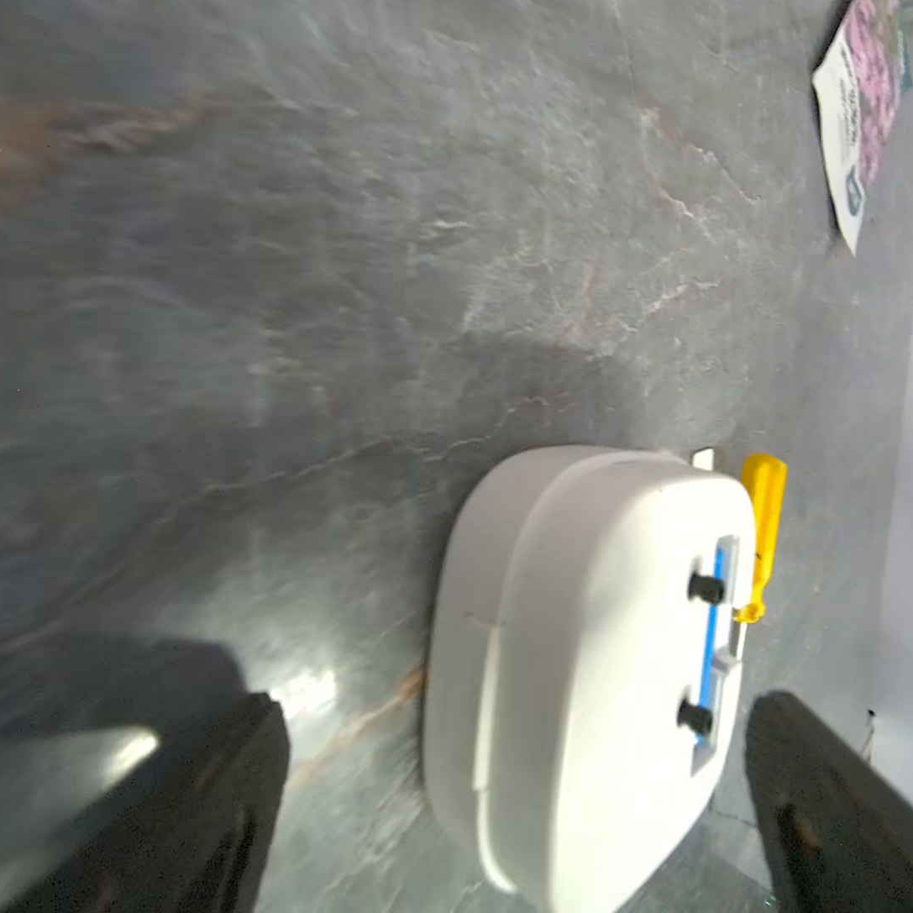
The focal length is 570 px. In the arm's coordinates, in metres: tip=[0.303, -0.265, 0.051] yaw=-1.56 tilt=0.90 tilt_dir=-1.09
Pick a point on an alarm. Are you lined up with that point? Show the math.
Alarm: at (585, 646)
Going straight down, the gripper lands at: (384, 650)
Error right in the image ≈ 0.017 m
Error up in the image ≈ 0.008 m
Image right, in the arm's axes = (cos(yaw), sin(yaw)) = (cos(-1.56), sin(-1.56)) = (0.011, -1.000)
Image up, in the arm's axes = (-sin(yaw), cos(yaw)) = (1.000, 0.011)
Move = error right × image right + error up × image up = 0.017 × (0.011, -1.000) + 0.008 × (1.000, 0.011) = (0.008, -0.017) m
Goal = tip + move = (0.303, -0.265) + (0.008, -0.017) = (0.311, -0.282) m
Distance to move = √(0.008² + (-0.017)²) = 0.019 m
Lined up (within 0.02 m)? 0.019 < 0.02, so yes
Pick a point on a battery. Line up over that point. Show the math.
Battery: at (708, 646)
Going straight down, the gripper lands at: (384, 650)
Error right in the image ≈ 0.070 m
Error up in the image ≈ -0.013 m
Image right, in the arm's axes = (cos(yaw), sin(yaw)) = (cos(-1.56), sin(-1.56)) = (0.011, -1.000)
Image up, in the arm's axes = (-sin(yaw), cos(yaw)) = (1.000, 0.011)
Move = error right × image right + error up × image up = 0.070 × (0.011, -1.000) + (-0.013) × (1.000, 0.011) = (-0.012, -0.070) m
Goal = tip + move = (0.303, -0.265) + (-0.012, -0.070) = (0.291, -0.335) m
Distance to move = √((-0.012)² + (-0.070)²) = 0.071 m
Lined up already (within 0.02 m)? 0.071 ≥ 0.02, so no
